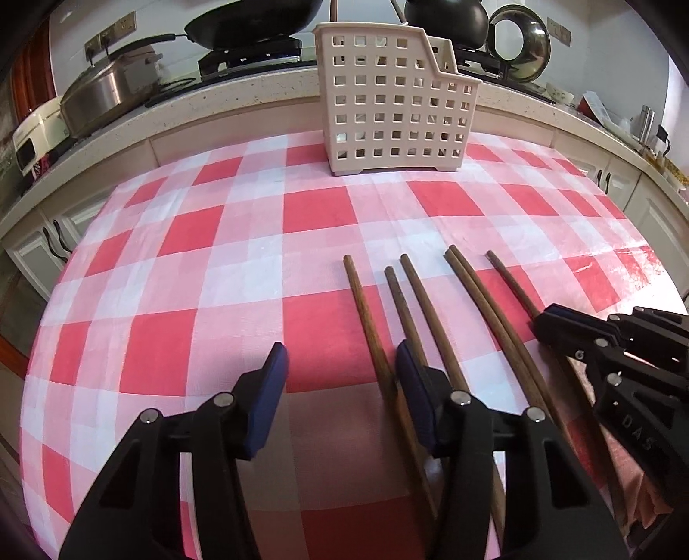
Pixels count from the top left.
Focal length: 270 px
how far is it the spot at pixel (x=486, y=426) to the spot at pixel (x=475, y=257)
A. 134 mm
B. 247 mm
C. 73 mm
A
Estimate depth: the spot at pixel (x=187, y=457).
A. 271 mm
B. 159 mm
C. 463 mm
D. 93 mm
D
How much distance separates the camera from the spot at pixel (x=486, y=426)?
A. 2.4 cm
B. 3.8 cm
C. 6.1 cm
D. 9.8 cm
C
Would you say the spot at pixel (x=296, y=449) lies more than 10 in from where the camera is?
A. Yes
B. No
B
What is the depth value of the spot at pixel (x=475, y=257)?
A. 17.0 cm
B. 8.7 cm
A
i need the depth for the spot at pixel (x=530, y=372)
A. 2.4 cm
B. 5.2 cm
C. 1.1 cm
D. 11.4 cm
D
